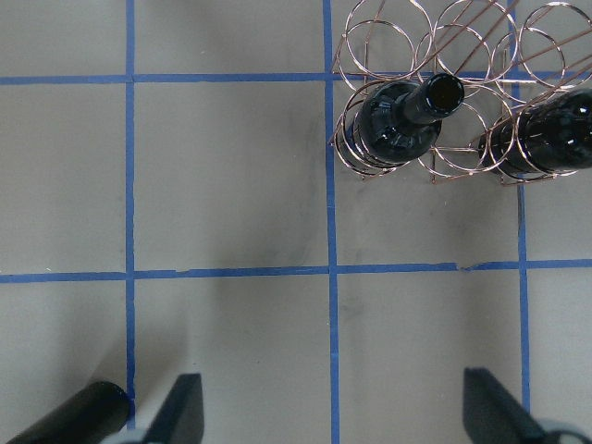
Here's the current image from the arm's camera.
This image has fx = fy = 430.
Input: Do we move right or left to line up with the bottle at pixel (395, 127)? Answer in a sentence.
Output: The lateral correction needed for the bottle at pixel (395, 127) is to the right.
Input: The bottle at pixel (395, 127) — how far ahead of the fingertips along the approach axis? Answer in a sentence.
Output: In the gripper's forward direction, the gap from the tips to the bottle at pixel (395, 127) measures 7.8 in.
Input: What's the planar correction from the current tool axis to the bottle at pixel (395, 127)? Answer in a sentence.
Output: To center the bottle at pixel (395, 127) on the tool axis, the gripper moves 2.6 in right and 4.6 in up.
